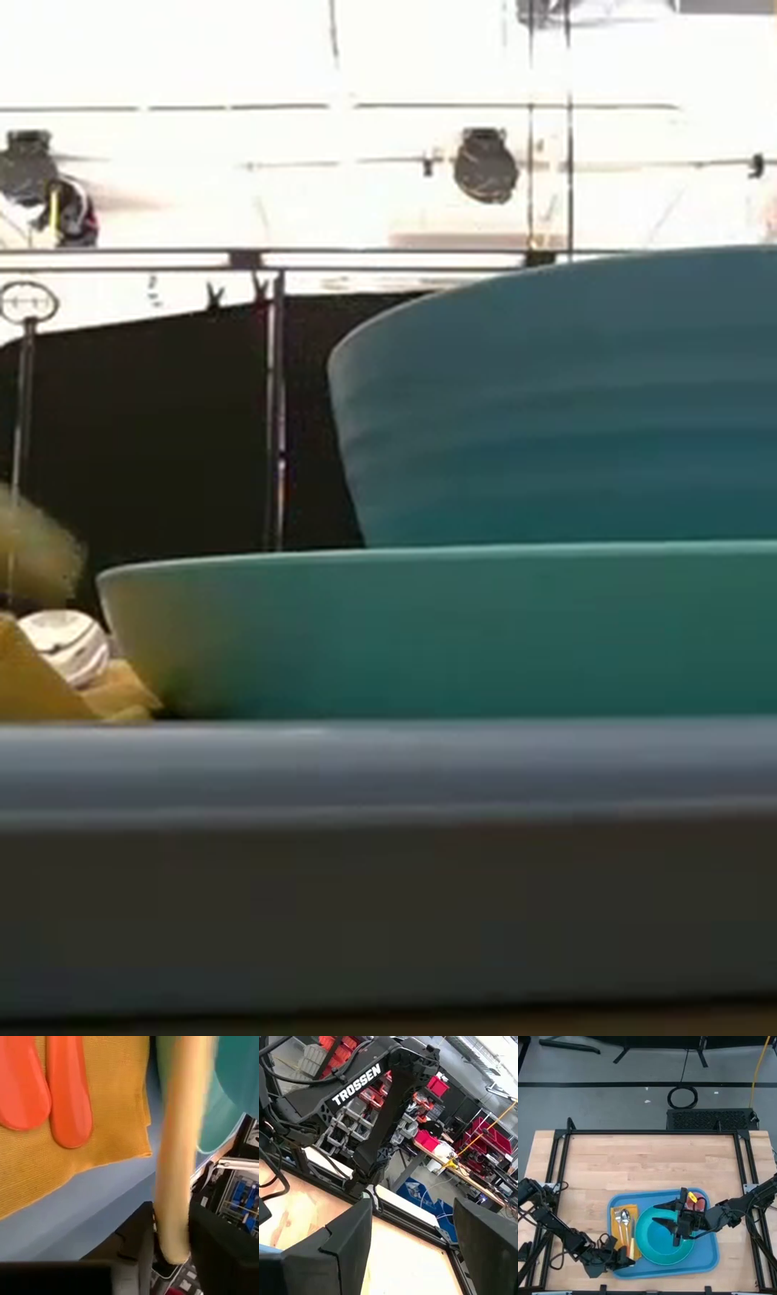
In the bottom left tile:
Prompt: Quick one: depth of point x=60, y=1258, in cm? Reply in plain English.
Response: The range from the camera to point x=60, y=1258 is 13.4 centimetres.

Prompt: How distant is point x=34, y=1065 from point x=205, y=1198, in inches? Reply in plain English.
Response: The distance separating point x=205, y=1198 and point x=34, y=1065 is roughly 23.6 inches.

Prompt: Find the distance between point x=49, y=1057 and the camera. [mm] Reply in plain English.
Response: Relative to the camera, point x=49, y=1057 sits at a depth of 80 millimetres.

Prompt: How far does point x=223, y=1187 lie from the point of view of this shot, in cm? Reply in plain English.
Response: The distance between the lens and point x=223, y=1187 is 58.9 centimetres.

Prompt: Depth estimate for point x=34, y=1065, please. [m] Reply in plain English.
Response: The camera sees point x=34, y=1065 at a depth of 0.076 metres.

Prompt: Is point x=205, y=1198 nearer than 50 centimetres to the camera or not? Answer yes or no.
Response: no

